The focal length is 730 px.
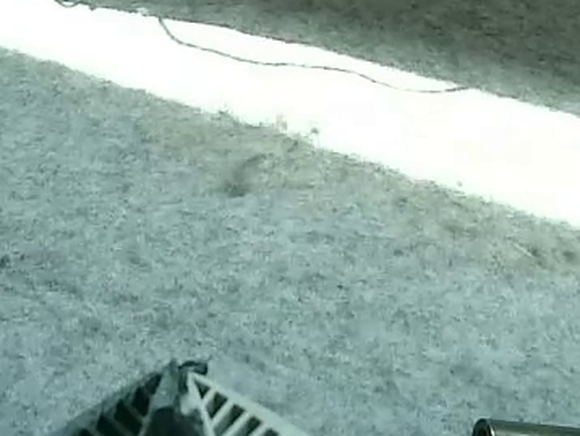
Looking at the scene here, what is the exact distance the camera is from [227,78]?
338 mm

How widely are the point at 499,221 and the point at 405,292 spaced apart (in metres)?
0.06

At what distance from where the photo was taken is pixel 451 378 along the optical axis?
0.25m

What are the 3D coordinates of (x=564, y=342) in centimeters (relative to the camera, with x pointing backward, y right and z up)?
(-26.8, 9.7, -4.5)

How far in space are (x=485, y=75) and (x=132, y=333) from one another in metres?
0.22

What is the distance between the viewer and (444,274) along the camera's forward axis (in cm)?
28.0

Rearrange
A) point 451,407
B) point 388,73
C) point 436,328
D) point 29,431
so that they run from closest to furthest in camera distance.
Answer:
point 29,431 → point 451,407 → point 436,328 → point 388,73

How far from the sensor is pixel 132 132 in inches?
11.99

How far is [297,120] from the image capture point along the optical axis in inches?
12.85

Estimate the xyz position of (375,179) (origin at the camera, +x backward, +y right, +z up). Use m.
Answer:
(-0.309, 0.035, 0.016)

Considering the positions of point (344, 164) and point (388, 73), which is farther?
point (388, 73)

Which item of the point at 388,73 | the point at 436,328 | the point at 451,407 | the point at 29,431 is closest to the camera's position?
the point at 29,431

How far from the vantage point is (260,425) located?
11.4cm

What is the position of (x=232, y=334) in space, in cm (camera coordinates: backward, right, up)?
(-24.6, -1.9, -4.0)

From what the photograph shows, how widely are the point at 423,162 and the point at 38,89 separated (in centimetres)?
16.9

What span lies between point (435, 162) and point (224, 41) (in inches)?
4.62

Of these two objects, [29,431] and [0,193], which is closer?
[29,431]

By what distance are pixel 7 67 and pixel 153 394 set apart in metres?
0.24

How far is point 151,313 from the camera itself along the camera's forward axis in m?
0.25

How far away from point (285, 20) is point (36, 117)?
0.14 metres

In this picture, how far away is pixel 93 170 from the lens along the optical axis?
11.26 inches

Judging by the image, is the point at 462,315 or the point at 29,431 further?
the point at 462,315

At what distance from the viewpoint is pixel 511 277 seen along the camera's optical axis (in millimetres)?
284
